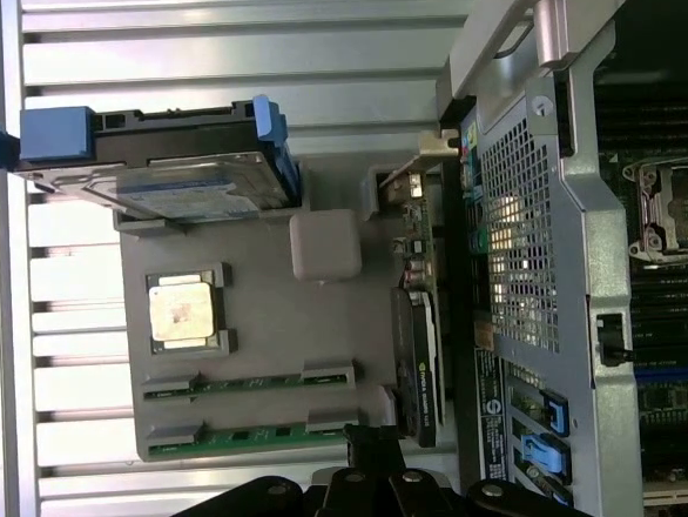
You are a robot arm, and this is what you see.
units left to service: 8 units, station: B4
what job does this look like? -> computer assembly or disassembly
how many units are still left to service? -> There are 8 units left to service.
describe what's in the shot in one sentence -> A grey parts tray holding computer components sits on a slatted metal surface beside an open computer chassis, with a dark gripper at the bottom edge.
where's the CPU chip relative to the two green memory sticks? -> It's in the same tray, just above the memory sticks in the image.
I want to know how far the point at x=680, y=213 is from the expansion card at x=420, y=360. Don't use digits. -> twenty-two centimetres
